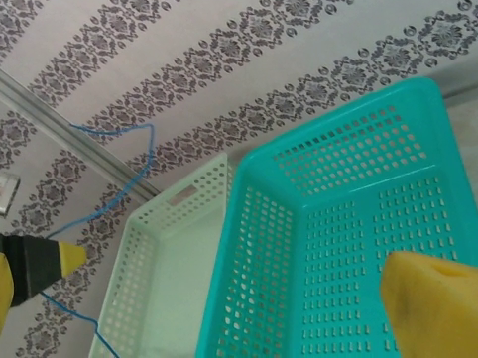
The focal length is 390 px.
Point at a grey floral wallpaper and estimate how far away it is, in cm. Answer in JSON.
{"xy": [219, 13], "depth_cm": 53.8}
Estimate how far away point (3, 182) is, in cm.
38.6
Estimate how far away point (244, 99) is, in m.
0.641
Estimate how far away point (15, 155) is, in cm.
78.4
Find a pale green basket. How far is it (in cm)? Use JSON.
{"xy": [151, 315], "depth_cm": 63.6}
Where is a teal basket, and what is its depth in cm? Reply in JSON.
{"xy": [365, 183], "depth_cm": 48.4}
